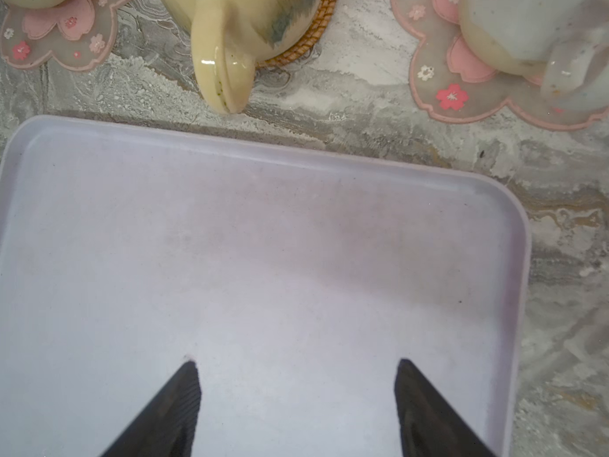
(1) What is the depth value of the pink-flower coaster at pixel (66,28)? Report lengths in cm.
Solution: 24.2 cm
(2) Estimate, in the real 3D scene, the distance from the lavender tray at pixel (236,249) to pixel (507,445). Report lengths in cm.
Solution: 18.5 cm
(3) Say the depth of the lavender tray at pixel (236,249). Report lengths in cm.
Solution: 20.7 cm
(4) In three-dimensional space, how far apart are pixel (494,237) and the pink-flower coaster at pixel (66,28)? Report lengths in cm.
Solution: 36.8 cm
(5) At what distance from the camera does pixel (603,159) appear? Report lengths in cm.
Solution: 18.2 cm
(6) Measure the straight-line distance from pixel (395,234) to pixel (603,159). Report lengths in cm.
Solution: 12.8 cm
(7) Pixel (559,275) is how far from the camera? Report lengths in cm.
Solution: 18.2 cm
